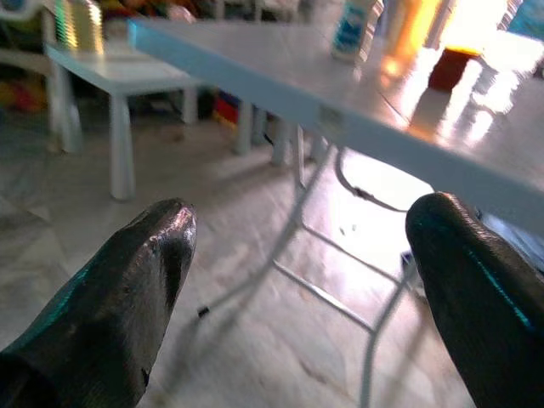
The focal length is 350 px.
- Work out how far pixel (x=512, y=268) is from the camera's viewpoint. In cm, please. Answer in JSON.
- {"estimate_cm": 6.6}
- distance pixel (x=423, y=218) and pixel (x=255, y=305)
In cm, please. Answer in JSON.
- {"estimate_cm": 97.8}
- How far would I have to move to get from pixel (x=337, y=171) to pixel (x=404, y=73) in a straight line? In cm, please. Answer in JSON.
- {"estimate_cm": 36.2}
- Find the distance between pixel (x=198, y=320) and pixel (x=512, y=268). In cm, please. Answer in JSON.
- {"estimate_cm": 97.0}
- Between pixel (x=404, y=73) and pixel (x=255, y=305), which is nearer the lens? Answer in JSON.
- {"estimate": "pixel (x=404, y=73)"}
